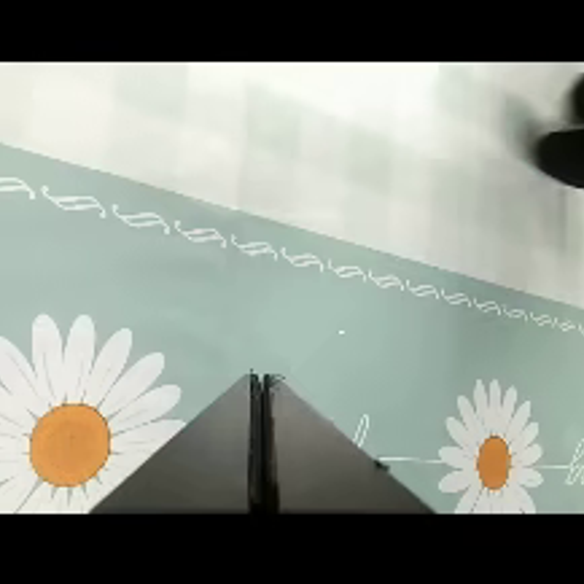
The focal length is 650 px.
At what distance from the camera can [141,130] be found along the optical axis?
330mm

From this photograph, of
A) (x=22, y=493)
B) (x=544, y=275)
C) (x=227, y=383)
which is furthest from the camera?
(x=544, y=275)

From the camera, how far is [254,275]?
0.36 m

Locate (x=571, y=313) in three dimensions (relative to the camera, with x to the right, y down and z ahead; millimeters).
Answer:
(233, 18, 548)

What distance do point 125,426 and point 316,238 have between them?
0.525 ft

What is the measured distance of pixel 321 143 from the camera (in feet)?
1.32

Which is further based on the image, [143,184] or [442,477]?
[442,477]

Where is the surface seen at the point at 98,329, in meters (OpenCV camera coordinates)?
(-0.092, 0.018, 0.305)

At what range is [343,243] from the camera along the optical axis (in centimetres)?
40.5

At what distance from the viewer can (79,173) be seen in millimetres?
309

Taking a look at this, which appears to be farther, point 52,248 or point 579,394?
point 579,394

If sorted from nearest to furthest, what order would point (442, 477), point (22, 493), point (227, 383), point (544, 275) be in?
point (22, 493)
point (227, 383)
point (442, 477)
point (544, 275)

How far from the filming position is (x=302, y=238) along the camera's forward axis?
0.39 meters

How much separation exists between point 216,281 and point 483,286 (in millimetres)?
226

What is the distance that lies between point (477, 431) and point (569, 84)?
1.071ft

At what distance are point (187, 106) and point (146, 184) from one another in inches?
2.05

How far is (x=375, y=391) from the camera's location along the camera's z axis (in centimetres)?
40.7

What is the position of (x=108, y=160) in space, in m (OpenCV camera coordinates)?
(-0.091, -0.065, 0.318)

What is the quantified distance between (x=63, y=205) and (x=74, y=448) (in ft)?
0.37

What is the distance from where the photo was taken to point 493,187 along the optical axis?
0.50 m

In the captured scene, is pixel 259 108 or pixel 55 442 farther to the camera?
pixel 259 108

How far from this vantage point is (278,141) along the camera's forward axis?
38.3 centimetres

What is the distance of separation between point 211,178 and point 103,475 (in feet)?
0.53
